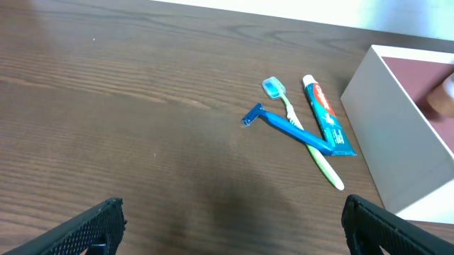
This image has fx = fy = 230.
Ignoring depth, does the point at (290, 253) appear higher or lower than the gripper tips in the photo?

Lower

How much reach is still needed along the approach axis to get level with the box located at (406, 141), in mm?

124 millimetres

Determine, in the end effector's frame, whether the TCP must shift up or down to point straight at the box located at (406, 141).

Down

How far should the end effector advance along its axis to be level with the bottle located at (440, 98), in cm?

21.9 centimetres

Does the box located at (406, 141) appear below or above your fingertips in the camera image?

Above

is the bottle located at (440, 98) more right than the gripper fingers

Yes

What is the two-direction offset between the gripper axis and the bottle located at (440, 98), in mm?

Right 282 millimetres; down 25 millimetres

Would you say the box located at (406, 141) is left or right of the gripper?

Right

